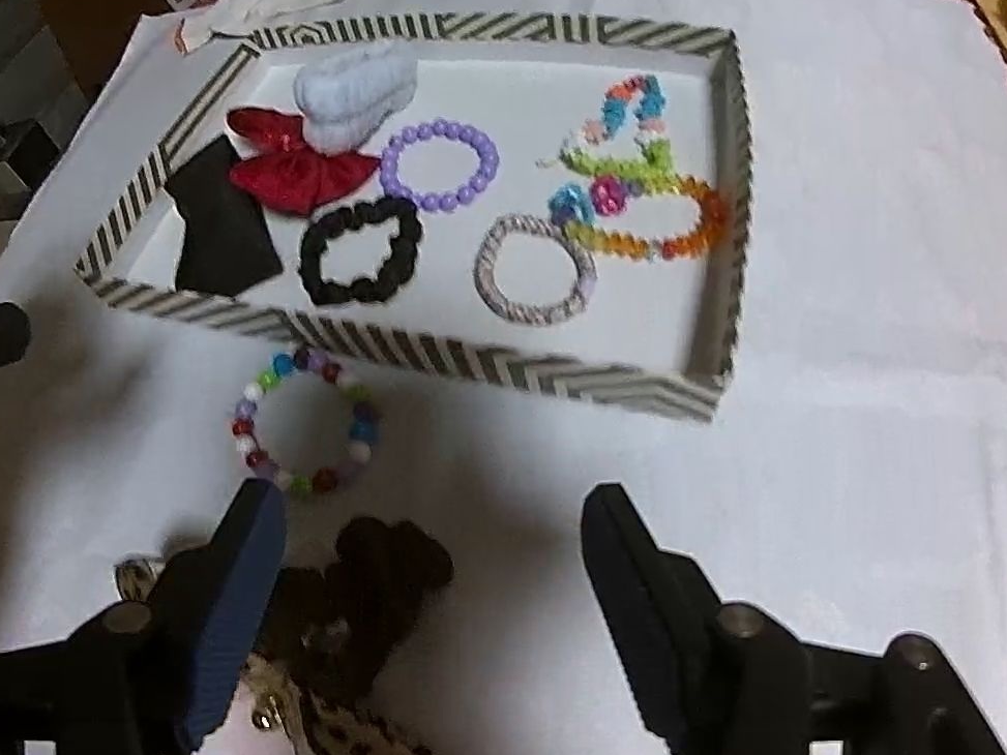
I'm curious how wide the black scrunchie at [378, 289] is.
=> 5.7 cm
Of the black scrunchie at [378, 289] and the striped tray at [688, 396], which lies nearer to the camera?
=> the striped tray
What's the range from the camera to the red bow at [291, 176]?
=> 32.3 cm
